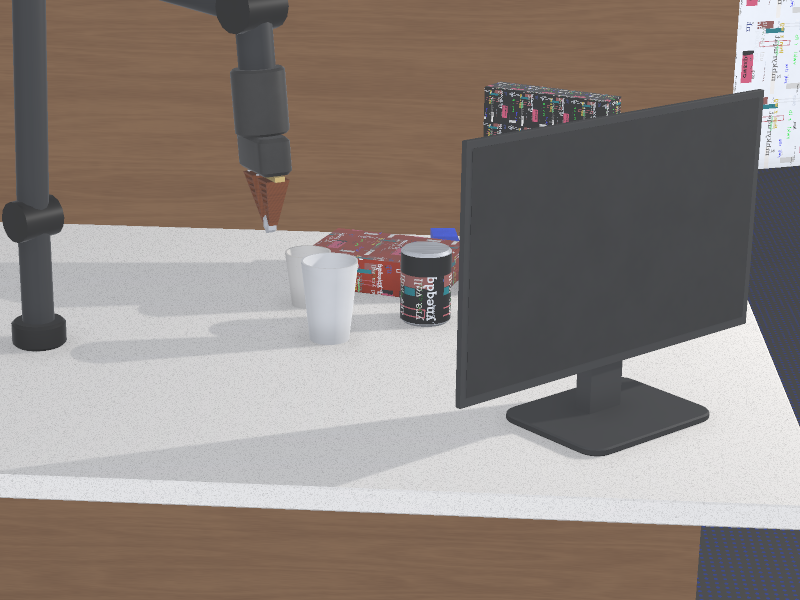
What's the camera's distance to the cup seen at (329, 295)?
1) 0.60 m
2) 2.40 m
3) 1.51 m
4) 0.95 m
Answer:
2)
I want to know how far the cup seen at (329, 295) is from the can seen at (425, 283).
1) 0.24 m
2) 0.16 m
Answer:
2)
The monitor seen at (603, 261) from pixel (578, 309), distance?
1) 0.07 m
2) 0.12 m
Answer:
1)
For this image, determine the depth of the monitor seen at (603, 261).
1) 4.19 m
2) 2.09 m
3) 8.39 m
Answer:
2)
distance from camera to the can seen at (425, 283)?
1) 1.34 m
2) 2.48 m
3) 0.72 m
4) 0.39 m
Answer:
2)
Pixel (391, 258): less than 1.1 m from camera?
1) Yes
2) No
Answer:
2)
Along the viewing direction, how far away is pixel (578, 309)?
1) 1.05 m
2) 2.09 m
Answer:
2)
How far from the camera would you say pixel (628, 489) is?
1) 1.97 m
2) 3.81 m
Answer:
1)
